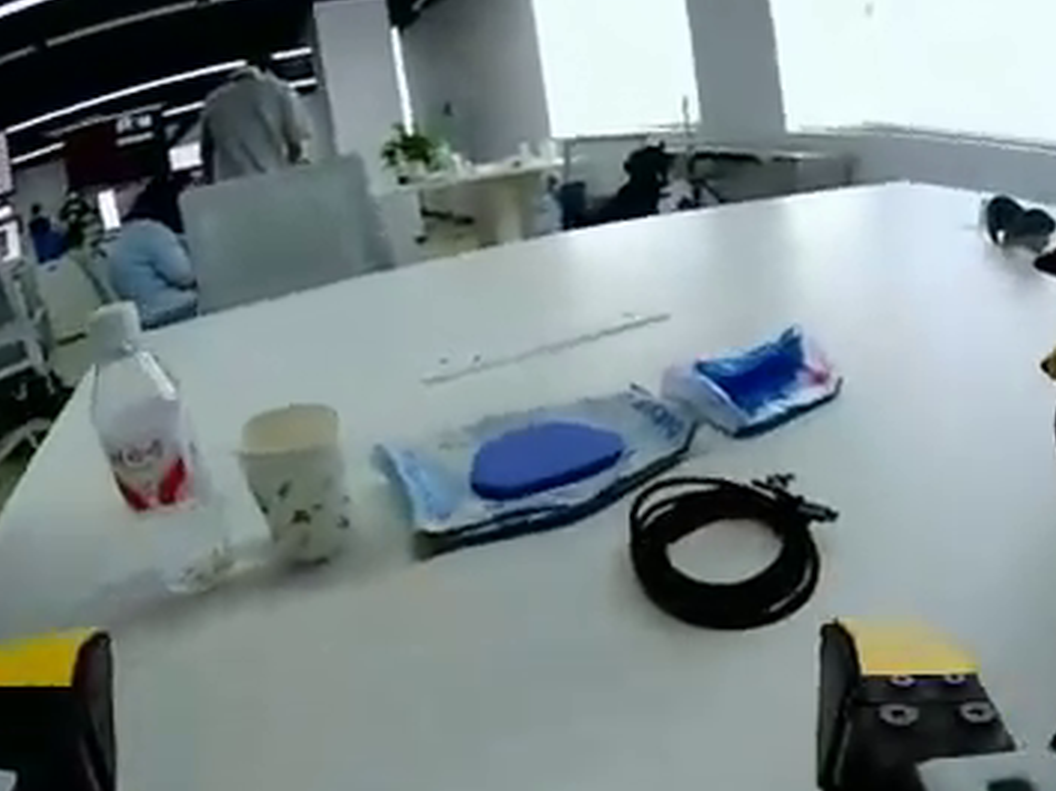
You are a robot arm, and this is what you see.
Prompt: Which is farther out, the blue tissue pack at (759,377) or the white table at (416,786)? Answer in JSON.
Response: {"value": "blue tissue pack"}

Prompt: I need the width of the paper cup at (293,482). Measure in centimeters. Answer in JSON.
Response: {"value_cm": 5.6}

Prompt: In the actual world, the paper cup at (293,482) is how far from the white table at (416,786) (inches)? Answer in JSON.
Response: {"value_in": 7.2}

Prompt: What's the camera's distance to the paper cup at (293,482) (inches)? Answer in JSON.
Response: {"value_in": 13.6}

